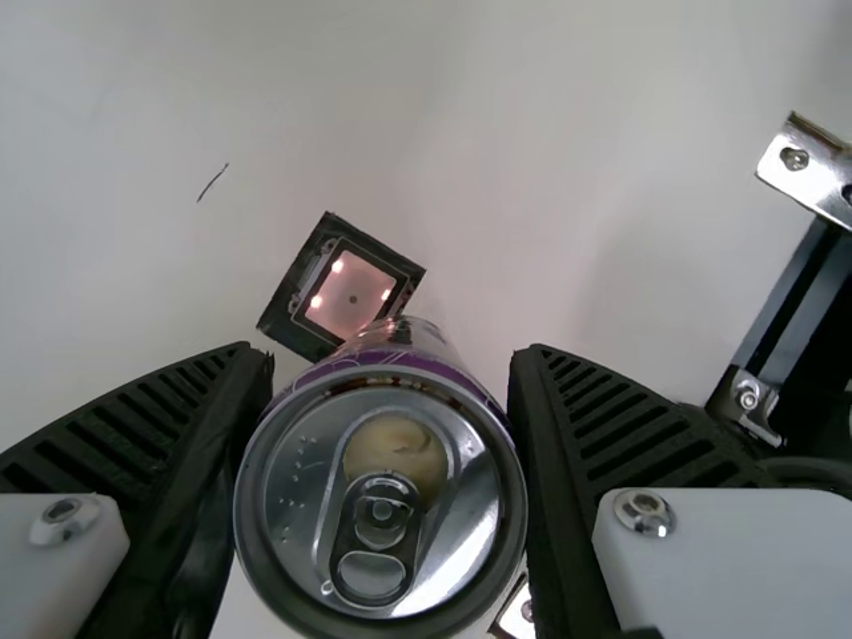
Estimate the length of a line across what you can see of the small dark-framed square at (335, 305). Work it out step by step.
True span: about 7.0 cm
Opposite edges: (305, 356), (376, 239)
Span in pixels = sqrt((376 - 305)^2 + (356 - 239)^2) = 137 px
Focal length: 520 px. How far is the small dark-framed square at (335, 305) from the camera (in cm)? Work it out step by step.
Distance = focal length * true span / span in pixels = 520 * 7.0 / 137 = 26.6 cm
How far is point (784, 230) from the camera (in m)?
0.270
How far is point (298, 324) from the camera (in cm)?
26.4
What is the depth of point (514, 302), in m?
0.267
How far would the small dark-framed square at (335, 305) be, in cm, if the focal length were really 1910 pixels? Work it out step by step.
Distance = focal length * true span / span in pixels = 1910 * 7.0 / 137 = 97.6 cm
